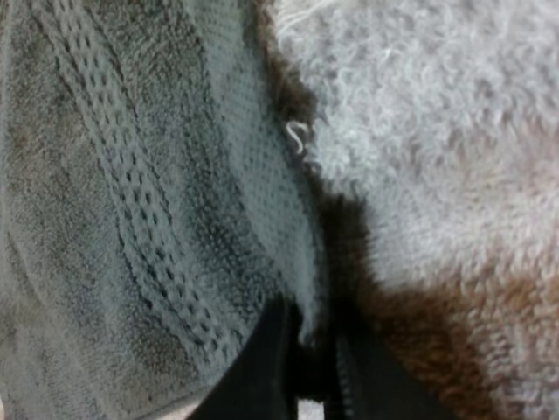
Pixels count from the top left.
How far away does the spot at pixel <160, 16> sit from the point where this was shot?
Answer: 15.8 cm.
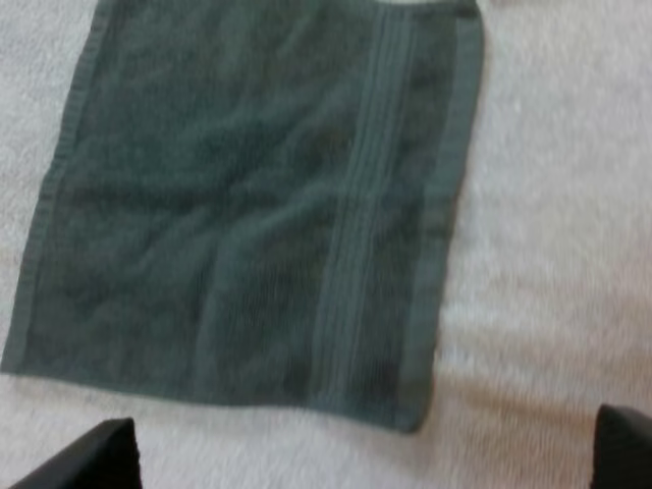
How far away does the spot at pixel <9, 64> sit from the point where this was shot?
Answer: 54.2 cm.
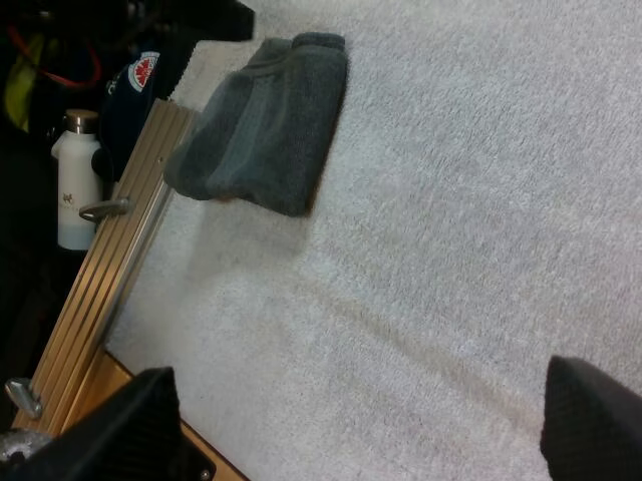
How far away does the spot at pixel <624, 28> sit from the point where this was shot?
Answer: 41.0 cm.
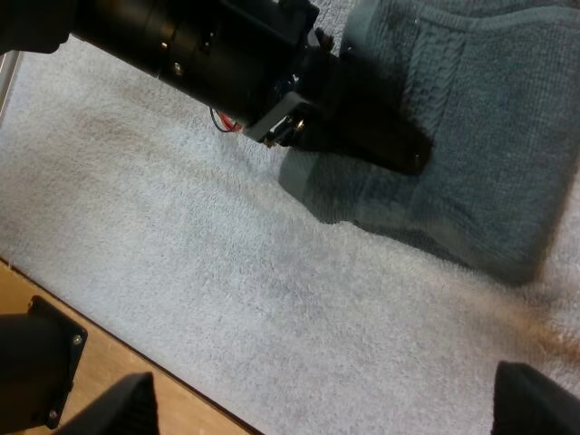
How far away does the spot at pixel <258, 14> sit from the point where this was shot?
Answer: 25.1 cm.
